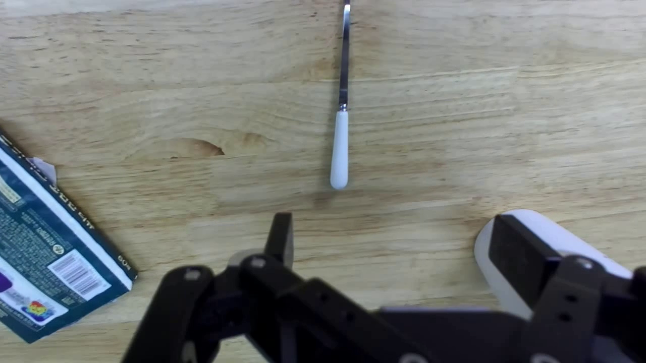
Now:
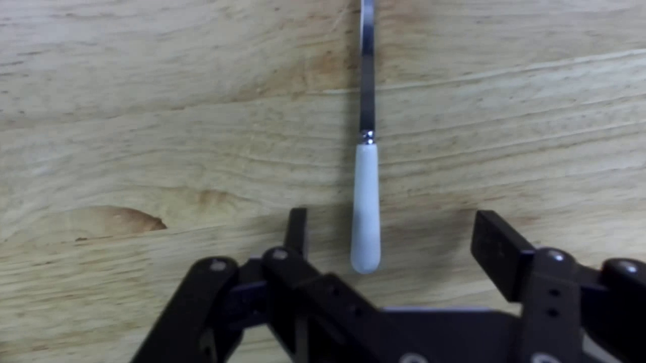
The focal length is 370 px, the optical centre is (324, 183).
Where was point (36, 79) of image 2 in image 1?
[163, 63]
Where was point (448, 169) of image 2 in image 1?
[390, 130]
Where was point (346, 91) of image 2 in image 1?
[332, 80]
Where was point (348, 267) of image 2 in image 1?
[328, 185]
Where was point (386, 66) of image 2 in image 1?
[355, 68]
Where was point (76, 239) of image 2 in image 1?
[171, 157]
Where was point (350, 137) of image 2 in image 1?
[333, 107]
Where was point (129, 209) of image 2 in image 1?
[204, 141]
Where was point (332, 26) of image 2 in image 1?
[326, 44]
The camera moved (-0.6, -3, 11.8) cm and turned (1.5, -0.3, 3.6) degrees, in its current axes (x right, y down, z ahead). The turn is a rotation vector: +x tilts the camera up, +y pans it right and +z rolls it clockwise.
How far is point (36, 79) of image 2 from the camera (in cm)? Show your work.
Same point in image 1: (163, 63)
Lens distortion: small
Corrected for the turn = (163, 63) rotated by (-1.5, 0.3, -3.6) degrees = (160, 84)
Disparity in x = 160 - 36 = 124 px
Pixels from centre = 160 - 324 = -164 px
Depth = (focal length * move right - pixels from centre * move ahead) / disparity = (370 * (-0.6) - (-164) * 11.8) / 124 = (-222 - (-1935.2)) / 124 = 1713.2 / 124 = 13.8 cm
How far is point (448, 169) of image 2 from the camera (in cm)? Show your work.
Same point in image 1: (390, 130)
Lens distortion: small
Corrected for the turn = (390, 130) rotated by (-1.5, 0.3, -3.6) degrees = (389, 136)
Disparity in x = 389 - 448 = -59 px
Pixels from centre = 389 - 324 = 65 px
Depth = (focal length * move right - pixels from centre * move ahead) / disparity = (370 * (-0.6) - 65 * 11.8) / (-59) = (-222 - 767) / (-59) = -989 / (-59) = 16.8 cm
